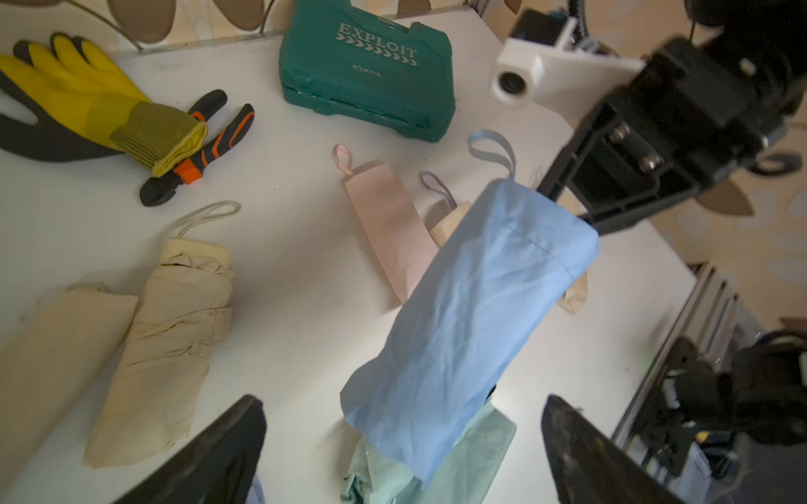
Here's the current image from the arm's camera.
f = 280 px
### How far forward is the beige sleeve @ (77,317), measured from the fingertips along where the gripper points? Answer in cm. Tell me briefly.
11.6 cm ahead.

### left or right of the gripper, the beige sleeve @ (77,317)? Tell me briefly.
Left.

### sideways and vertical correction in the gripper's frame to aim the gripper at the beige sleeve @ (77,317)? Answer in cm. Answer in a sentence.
It's 26.0 cm left and 5.8 cm down in the gripper's frame.

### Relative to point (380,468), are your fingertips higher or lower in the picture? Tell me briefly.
In the picture, the fingertips appear higher than point (380,468).

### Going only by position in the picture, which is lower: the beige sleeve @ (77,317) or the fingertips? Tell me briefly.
The fingertips are lower in the picture.

